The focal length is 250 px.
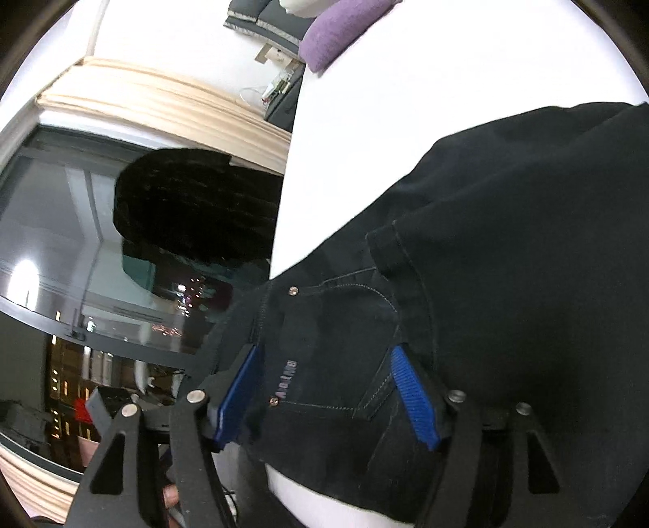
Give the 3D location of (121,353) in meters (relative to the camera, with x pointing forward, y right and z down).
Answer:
(0.817, -0.908, 0.333)

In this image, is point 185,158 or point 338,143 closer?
point 338,143

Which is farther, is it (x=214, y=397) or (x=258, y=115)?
(x=258, y=115)

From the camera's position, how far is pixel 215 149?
4.601ft

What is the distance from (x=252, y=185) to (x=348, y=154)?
0.97m

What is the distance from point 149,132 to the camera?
1.16 m

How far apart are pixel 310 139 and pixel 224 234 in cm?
73.3

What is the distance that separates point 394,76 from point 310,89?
0.48 meters

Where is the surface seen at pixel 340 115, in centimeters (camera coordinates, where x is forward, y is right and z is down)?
(40.2, 3.1, -30.9)

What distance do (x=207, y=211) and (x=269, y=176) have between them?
1.383 feet

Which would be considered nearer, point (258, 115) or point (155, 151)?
point (155, 151)

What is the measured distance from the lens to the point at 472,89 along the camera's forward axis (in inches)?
6.89

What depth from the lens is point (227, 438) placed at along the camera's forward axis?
0.07 meters

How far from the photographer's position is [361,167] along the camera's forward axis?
305mm

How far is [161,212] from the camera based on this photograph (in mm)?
909

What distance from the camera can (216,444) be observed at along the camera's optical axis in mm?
62

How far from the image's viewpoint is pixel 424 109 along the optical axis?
0.758 ft

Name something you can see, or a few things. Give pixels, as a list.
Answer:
- pants (506, 252)
